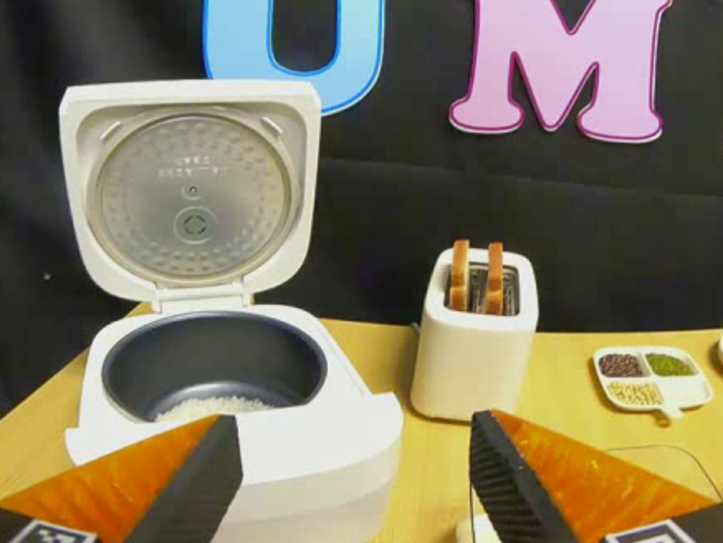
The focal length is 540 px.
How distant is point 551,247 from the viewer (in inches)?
31.37

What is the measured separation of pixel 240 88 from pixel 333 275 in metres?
0.461

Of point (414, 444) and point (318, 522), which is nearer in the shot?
point (318, 522)

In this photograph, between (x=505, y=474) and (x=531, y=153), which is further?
(x=531, y=153)

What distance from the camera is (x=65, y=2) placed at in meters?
0.660

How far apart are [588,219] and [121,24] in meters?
0.826

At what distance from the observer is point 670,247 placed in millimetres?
787

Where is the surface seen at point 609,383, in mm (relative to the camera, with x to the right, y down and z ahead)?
(318, 176, 623)

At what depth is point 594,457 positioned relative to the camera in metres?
0.120

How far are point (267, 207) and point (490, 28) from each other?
0.459m

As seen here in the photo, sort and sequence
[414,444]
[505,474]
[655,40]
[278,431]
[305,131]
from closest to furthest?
[505,474] → [278,431] → [305,131] → [414,444] → [655,40]

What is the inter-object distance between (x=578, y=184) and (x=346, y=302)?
16.63 inches

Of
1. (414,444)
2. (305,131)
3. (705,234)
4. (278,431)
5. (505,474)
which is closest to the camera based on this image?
(505,474)

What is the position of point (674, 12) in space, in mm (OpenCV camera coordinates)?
(502, -433, 629)

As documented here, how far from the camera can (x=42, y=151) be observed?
77.1 centimetres

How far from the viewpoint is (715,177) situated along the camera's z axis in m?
0.736

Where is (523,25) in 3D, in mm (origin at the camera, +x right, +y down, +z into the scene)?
(244, -398, 670)

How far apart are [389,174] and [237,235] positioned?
0.324 meters

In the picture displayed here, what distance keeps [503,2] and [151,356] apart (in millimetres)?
701

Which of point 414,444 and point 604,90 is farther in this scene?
point 604,90

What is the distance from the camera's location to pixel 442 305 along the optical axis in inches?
21.93

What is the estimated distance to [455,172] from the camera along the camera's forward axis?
766 mm

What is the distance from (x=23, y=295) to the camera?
0.853 metres
